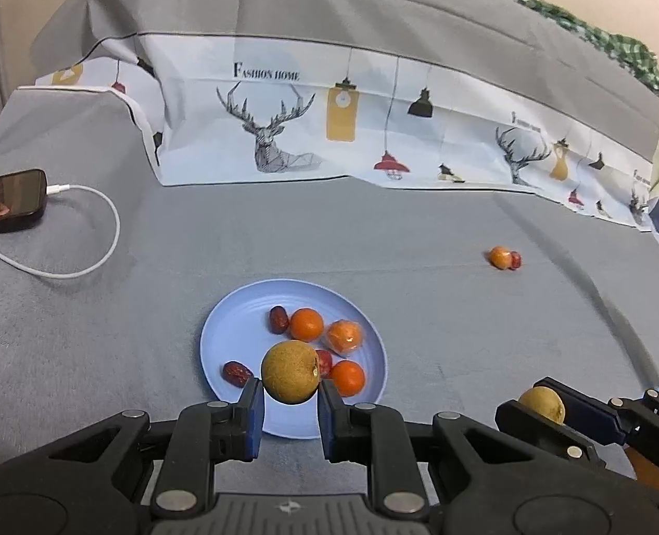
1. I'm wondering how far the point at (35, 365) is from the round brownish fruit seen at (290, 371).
~20.0 centimeters
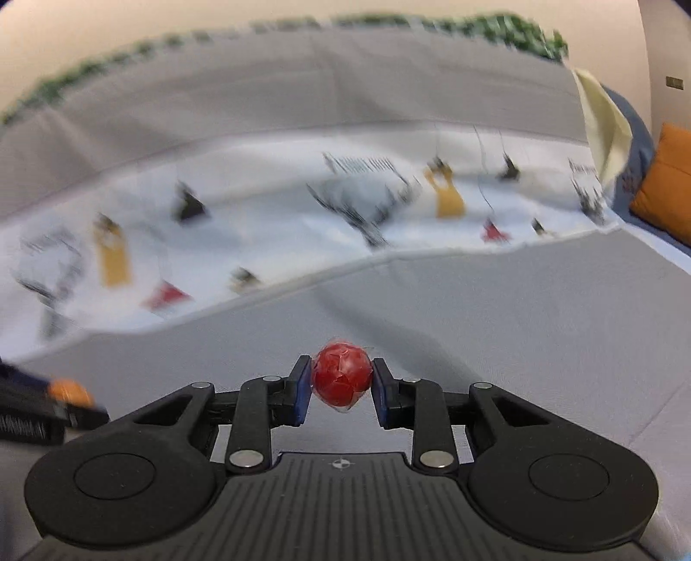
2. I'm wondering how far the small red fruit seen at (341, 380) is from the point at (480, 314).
~29.2 centimeters
